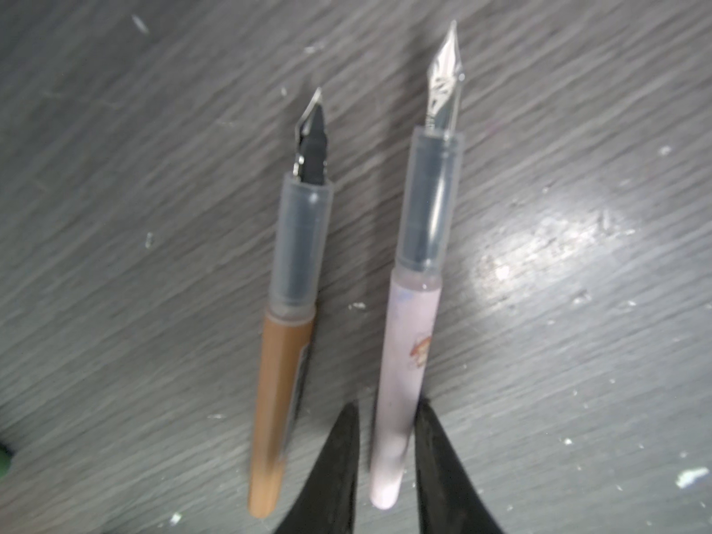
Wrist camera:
> how far between the surface at (689, 221) and the surface at (446, 327)
A rough figure will do.
Approximately 6 cm
> Out of the surface at (552, 496) and the surface at (446, 327), which one is the farther away?
The surface at (552, 496)
> farther from camera: the surface at (620, 180) or the surface at (519, 442)?
The surface at (519, 442)
> What's the range from the camera to the surface at (689, 282)? A rough figure will do.
Approximately 7 cm
> How far away from the viewer does the surface at (392, 188) sit? A rough figure will do.
Approximately 7 cm
